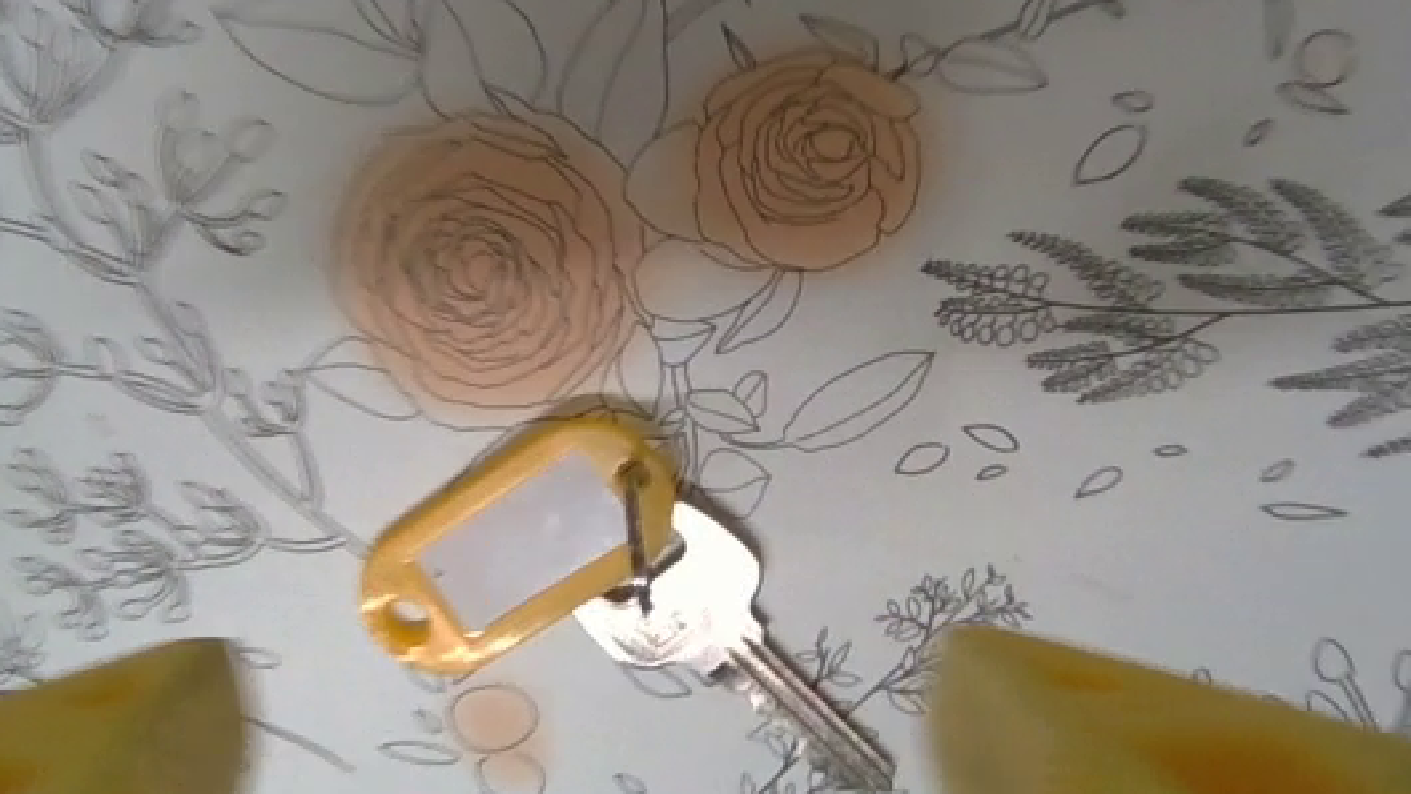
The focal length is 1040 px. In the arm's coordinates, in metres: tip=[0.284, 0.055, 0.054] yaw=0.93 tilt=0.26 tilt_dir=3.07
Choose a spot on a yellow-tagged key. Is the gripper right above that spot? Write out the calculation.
Yellow-tagged key: pixel (520, 566)
Where the gripper would land: (631, 498)
Offset right in the image ~ -0.015 m
Offset up in the image ~ -0.011 m
Image right, in the arm's axes = (cos(yaw), sin(yaw)) = (cos(0.93), sin(0.93)) = (0.598, 0.802)
Image up, in the arm's axes = (-sin(yaw), cos(yaw)) = (-0.802, 0.598)
Move = offset right * image right + offset up * image up = -0.015 * (0.598, 0.802) + (-0.011) * (-0.802, 0.598) = (0.000, -0.019) m
Goal = tip + move = (0.284, 0.055) + (0.000, -0.019) = (0.284, 0.036) m
Distance to move = sqrt(0.000**2 + (-0.019)**2) = 0.019 m
Lined up (within 0.02 m)? 0.019 < 0.02, so yes
